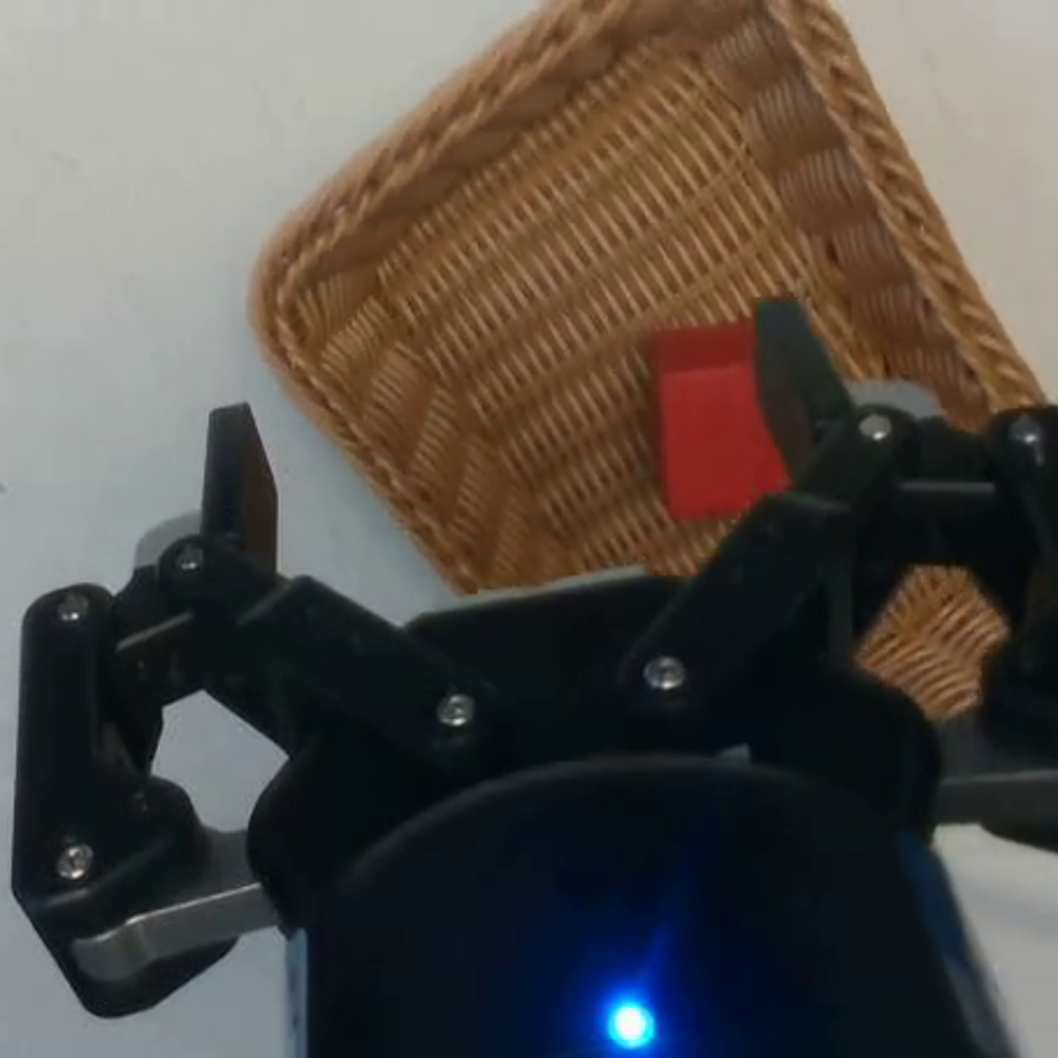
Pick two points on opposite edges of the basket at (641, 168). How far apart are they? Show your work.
Physical size ≈ 19.0 cm
Edge pixels: (343, 445), (901, 145)
Size in pixels = √((901 - 343)² + (445 - 145)²) = 634 px
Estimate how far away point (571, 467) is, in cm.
52.1
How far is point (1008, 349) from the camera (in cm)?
44.1
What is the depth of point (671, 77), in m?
0.457
